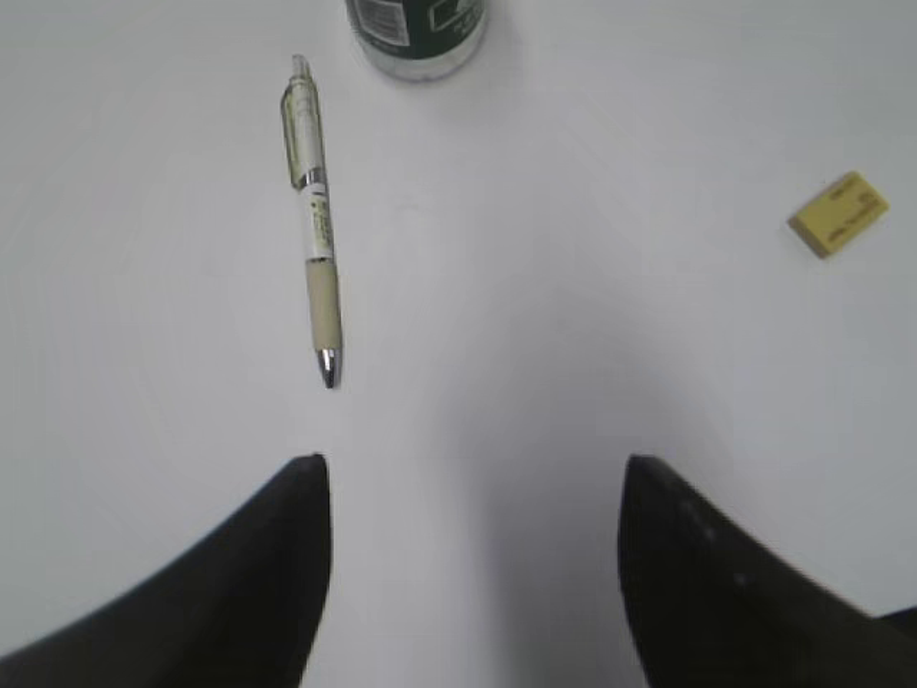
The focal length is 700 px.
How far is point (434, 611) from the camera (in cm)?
29.0
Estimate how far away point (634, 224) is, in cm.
30.6
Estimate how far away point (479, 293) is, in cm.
30.4
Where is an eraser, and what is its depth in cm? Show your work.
Pixel: (838, 212)
Edge pixels: (805, 241), (871, 186)
Apparent size = √((871 − 805)² + (241 − 186)²) = 86 px
Physical size ≈ 3.4 cm
Distance from the camera = focal length × physical size ÷ apparent size = 700 × 3.4 ÷ 86 = 27.7 cm
